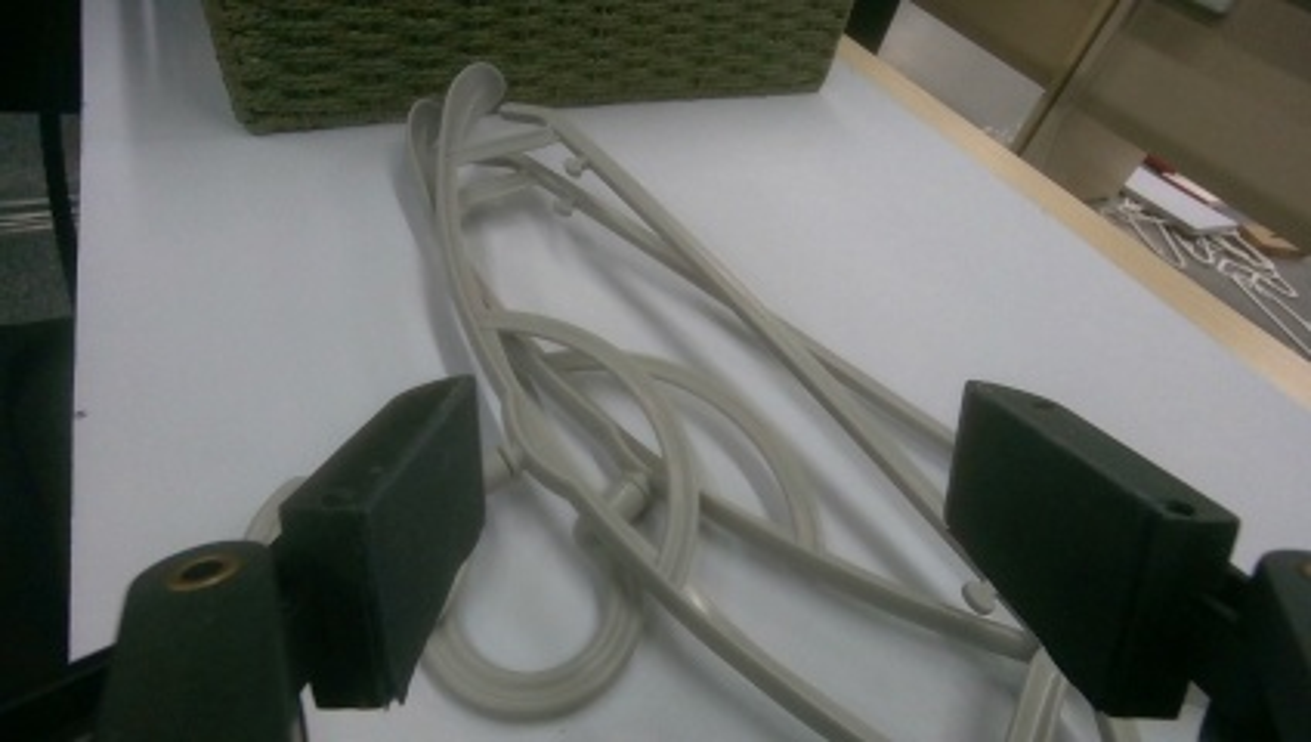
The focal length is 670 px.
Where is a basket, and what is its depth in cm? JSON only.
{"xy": [329, 63], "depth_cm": 32.2}
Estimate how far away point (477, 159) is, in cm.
31.6
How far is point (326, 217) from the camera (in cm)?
29.4
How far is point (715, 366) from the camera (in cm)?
27.6
